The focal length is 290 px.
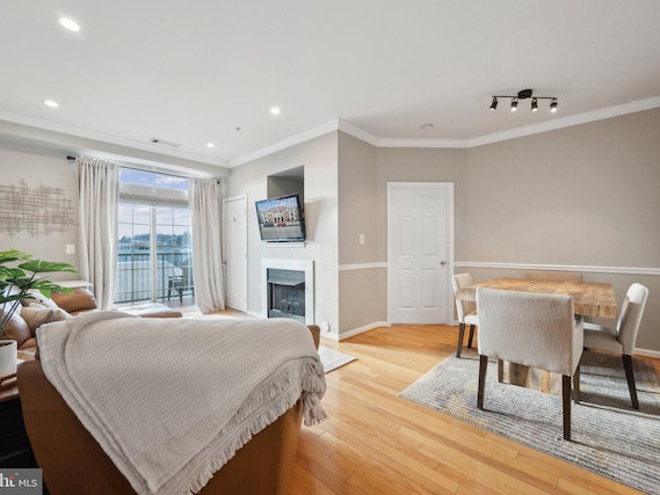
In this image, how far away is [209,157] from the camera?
491 cm

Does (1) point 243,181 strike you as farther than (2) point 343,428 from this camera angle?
Yes

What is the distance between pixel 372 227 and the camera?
4.05 metres

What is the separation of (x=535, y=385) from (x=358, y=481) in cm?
131

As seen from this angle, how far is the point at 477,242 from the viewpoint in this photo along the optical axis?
13.2 feet

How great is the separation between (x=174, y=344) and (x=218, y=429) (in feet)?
0.98

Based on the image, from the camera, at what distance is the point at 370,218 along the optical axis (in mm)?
4006

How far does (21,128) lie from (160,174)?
1.61 meters

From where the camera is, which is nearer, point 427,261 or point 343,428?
point 343,428

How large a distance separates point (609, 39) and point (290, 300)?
4033mm

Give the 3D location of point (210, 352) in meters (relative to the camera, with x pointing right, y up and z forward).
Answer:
(-0.39, -0.35, 0.97)

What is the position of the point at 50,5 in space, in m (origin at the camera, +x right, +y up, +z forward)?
(-1.71, 1.48, 1.82)

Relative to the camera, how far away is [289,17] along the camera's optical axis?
1.93m

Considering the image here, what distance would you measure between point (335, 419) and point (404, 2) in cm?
267

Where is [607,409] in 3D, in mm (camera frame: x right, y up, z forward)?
(1878, -1100, 1974)

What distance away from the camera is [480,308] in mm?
1955

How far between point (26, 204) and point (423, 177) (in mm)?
5033

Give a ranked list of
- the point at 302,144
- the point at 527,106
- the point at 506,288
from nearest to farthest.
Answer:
the point at 506,288
the point at 527,106
the point at 302,144

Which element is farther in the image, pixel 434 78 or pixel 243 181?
pixel 243 181

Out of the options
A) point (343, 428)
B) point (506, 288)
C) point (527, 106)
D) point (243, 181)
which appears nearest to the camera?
point (343, 428)

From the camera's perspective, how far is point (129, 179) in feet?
14.6

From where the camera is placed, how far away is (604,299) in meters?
1.97

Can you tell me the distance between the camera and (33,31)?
2.04 m
